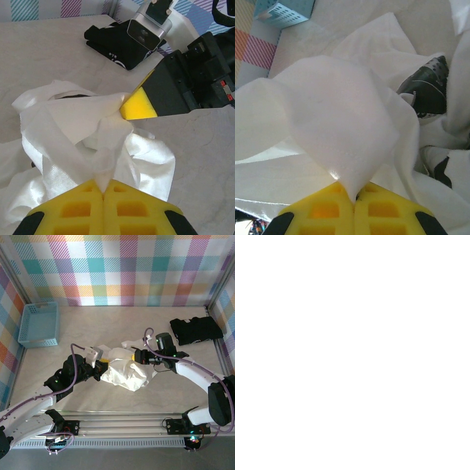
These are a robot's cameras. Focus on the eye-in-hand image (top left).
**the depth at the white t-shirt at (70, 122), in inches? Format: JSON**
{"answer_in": 6.6}

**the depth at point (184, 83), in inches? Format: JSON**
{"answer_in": 7.8}

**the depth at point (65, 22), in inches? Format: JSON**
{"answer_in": 24.4}

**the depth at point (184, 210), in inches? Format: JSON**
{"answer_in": 12.7}

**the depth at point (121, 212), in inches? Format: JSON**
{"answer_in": 2.8}

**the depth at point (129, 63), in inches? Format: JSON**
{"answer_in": 21.3}

